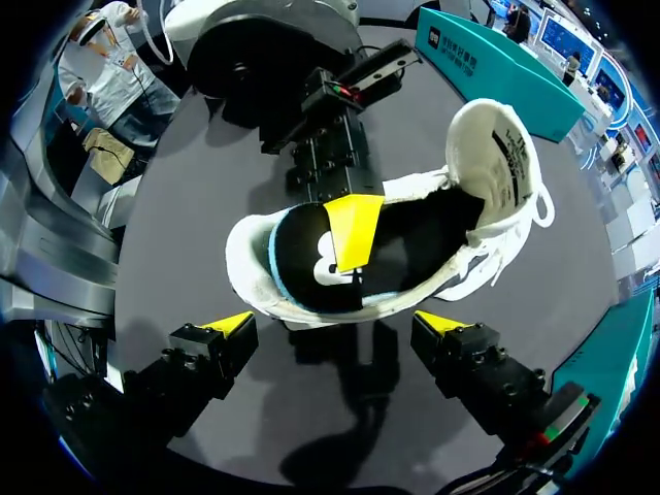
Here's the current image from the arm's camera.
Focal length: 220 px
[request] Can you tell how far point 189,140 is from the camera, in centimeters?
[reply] about 28.7 centimeters
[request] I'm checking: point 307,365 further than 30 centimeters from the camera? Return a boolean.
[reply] false
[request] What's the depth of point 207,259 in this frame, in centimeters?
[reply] about 21.1 centimeters
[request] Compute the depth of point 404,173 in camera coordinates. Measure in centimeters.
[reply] about 23.8 centimeters
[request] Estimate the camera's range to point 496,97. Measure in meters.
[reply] about 0.219 meters
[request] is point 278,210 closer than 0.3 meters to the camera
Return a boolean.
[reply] true
